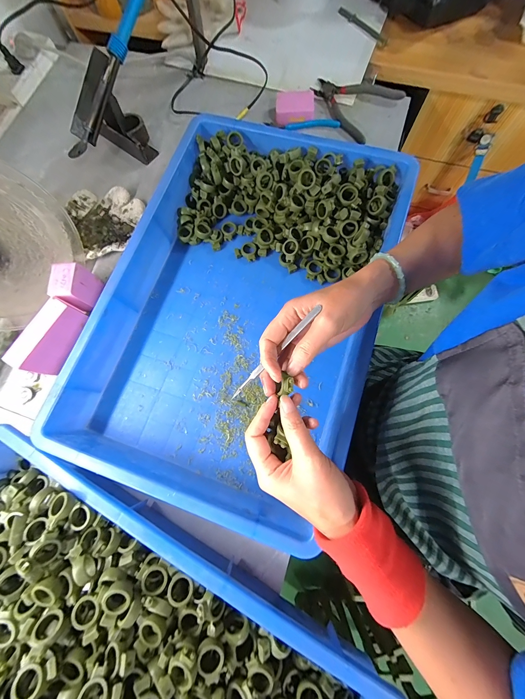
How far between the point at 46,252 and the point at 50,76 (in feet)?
1.744

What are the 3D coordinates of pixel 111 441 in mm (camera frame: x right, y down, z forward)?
(-220, 134, 382)

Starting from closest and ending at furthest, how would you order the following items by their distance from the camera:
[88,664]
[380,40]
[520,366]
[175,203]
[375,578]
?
[520,366] < [375,578] < [88,664] < [175,203] < [380,40]

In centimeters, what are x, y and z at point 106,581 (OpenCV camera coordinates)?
(-16.3, 24.3, 27.5)

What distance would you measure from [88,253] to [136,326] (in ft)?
0.538

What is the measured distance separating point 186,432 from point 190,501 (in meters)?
0.108

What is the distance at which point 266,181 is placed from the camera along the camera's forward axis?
1.449 ft

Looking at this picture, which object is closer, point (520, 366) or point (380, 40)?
point (520, 366)

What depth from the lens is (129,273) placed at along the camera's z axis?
39.2 cm

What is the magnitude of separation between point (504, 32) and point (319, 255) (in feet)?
2.251

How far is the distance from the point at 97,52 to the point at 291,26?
0.432m

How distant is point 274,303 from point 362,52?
0.630 m

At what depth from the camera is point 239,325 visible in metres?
0.420

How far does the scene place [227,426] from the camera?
1.265ft

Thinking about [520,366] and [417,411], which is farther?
[417,411]

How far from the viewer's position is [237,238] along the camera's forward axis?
0.463 m

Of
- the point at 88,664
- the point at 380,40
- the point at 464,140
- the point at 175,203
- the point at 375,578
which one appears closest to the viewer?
the point at 375,578

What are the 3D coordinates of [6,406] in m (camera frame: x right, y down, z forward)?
(-0.406, 0.090, 0.418)

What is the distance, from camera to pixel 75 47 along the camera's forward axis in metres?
0.673

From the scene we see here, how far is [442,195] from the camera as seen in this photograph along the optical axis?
2.573 feet

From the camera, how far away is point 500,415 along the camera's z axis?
0.195 m

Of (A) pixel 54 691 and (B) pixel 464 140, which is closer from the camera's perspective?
(A) pixel 54 691

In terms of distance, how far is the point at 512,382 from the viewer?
189mm
